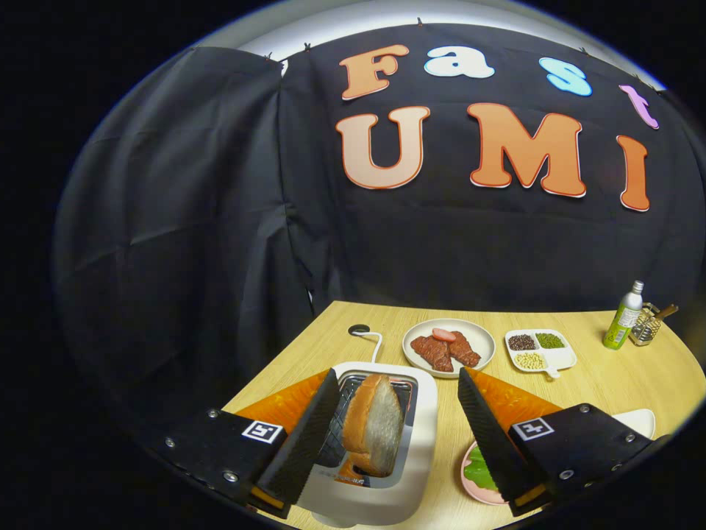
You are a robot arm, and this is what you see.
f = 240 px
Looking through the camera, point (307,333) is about 58.6 centimetres away.
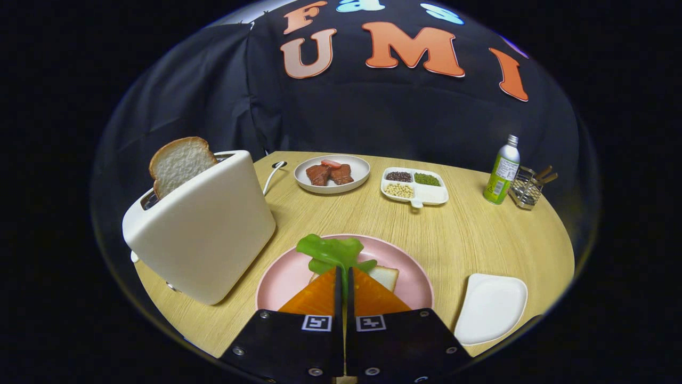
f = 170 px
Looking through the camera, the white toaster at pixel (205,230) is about 14.1 centimetres away.
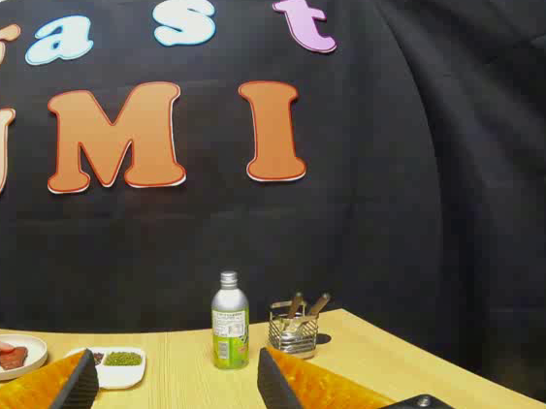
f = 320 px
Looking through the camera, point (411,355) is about 50.3 centimetres away.
